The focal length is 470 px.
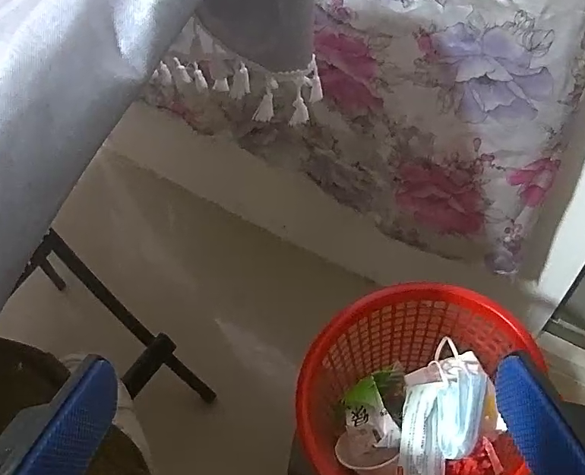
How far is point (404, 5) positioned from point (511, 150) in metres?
0.151

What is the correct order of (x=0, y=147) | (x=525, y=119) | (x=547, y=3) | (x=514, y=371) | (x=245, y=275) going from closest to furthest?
(x=514, y=371)
(x=0, y=147)
(x=547, y=3)
(x=525, y=119)
(x=245, y=275)

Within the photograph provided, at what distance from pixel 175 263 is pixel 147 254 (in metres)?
0.085

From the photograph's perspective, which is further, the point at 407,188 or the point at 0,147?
the point at 407,188

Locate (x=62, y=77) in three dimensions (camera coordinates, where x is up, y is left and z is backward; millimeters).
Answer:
(55, 81, -143)

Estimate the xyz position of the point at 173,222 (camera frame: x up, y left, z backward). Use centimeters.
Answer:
(3.6, 28.3, -108.8)

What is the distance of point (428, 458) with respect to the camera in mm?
345

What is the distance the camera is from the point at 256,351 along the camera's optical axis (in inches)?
34.53

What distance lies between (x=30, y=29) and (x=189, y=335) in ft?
2.741

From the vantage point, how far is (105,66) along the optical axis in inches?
6.03

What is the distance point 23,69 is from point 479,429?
40.4 cm

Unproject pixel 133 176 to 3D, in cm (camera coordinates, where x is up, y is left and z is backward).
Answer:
(16.1, 42.7, -119.6)

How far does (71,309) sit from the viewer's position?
41.16 inches

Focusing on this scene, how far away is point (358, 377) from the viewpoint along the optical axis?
17.33 inches

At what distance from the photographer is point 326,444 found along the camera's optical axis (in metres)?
0.357

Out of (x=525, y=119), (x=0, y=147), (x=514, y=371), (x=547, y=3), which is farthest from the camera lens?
(x=525, y=119)

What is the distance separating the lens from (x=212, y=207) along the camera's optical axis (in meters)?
1.072

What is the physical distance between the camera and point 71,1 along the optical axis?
0.148 meters

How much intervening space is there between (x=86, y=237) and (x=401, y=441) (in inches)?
39.46

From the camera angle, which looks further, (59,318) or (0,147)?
(59,318)

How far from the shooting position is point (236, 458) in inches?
29.31

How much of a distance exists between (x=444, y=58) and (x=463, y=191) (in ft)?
0.430

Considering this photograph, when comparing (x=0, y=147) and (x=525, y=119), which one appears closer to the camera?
(x=0, y=147)
